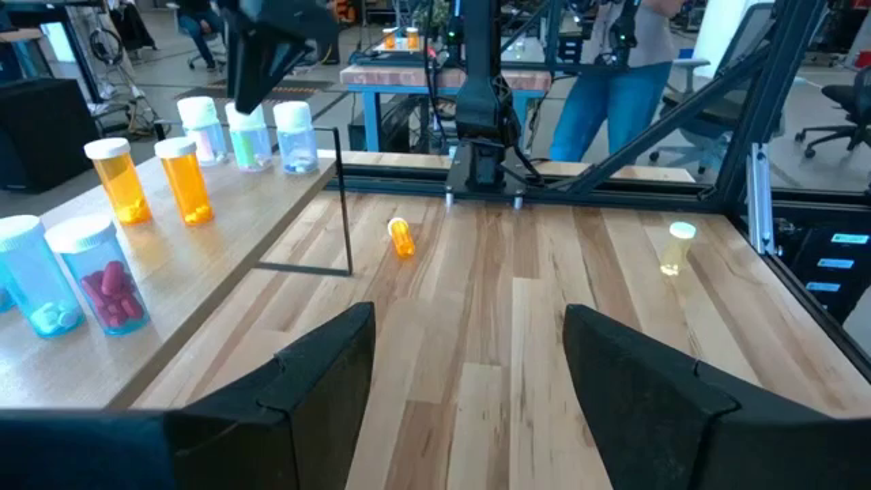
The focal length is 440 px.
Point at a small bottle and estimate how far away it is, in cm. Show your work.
Location: (106, 150)
Opposite edges: (102, 139), (143, 221)
Size in pixels = √((143 - 102)² + (221 - 139)²) = 92 px
Physical size ≈ 6.5 cm
Depth = focal length · physical size / size in pixels = 440 · 6.5 / 92 = 31.1 cm
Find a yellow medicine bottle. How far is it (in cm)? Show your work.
Location: (177, 149)
Opposite edges: (172, 137), (194, 223)
Size in pixels = √((194 - 172)² + (223 - 137)²) = 89 px
Physical size ≈ 6.5 cm
Depth = focal length · physical size / size in pixels = 440 · 6.5 / 89 = 32.1 cm
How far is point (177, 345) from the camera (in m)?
0.245
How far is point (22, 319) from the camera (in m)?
0.251
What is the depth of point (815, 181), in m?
2.681
